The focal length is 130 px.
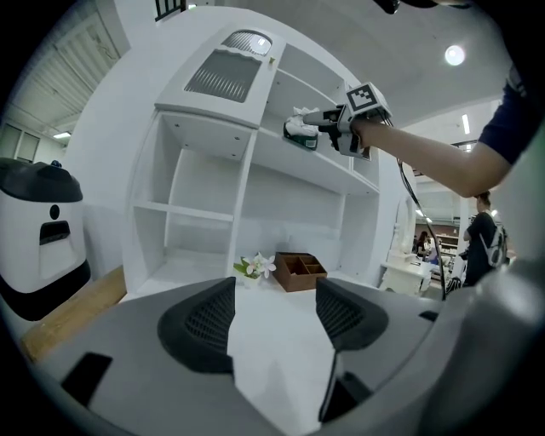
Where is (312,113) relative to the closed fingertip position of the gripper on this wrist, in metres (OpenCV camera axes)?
(0.088, -0.310, 0.151)

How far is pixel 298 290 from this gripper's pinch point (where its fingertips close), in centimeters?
43.5

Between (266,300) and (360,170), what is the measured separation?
0.86 meters

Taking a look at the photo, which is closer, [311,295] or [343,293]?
[343,293]

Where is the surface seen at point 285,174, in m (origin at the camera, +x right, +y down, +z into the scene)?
(0.061, -0.227, 0.658)

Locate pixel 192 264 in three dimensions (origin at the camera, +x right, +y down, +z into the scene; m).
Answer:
(-0.344, 0.200, 0.470)

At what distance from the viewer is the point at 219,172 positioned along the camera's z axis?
1.752 ft

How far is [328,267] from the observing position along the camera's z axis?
29.32 inches

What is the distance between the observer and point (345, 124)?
21.1 cm

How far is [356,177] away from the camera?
0.49 meters

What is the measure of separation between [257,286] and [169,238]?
44.1 cm

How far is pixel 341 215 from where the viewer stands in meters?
0.81

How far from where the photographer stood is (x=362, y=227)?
0.66 metres

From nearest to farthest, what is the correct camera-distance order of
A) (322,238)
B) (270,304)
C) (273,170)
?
(270,304) < (273,170) < (322,238)

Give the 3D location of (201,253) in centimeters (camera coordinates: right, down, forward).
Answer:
(-31.2, 15.7, 49.9)

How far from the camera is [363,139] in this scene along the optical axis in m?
0.21

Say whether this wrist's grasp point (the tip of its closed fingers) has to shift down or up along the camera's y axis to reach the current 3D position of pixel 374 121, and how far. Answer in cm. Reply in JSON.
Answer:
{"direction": "up", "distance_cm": 23.9}

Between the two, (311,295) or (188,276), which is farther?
(311,295)

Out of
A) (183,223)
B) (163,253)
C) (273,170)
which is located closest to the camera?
(163,253)

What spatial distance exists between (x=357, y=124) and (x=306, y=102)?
42.8 cm

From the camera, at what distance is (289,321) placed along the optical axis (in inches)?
11.38

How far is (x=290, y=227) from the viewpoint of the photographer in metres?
0.69

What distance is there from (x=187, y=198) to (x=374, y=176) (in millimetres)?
963

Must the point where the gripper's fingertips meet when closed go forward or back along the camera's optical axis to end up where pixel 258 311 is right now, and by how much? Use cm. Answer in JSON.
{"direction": "forward", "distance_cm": 20.5}

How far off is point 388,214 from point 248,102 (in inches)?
57.03

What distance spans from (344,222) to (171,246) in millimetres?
979

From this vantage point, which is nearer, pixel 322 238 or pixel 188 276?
pixel 188 276
